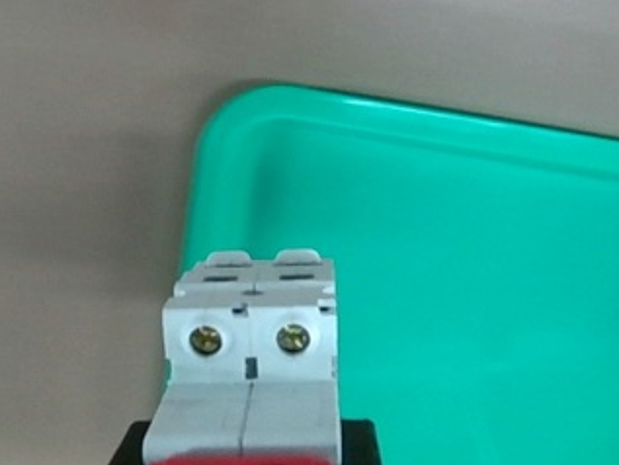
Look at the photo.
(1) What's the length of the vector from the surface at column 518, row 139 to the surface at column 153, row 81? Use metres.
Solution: It comes to 0.167 metres.
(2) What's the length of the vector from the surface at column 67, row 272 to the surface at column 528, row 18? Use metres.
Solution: It comes to 0.253 metres.
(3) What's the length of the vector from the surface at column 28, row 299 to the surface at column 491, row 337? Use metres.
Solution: It comes to 0.237 metres.
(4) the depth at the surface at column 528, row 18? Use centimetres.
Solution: It's roughly 33.8 centimetres from the lens.
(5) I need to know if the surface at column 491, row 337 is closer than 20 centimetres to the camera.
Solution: no
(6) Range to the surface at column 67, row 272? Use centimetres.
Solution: 37.8 centimetres.
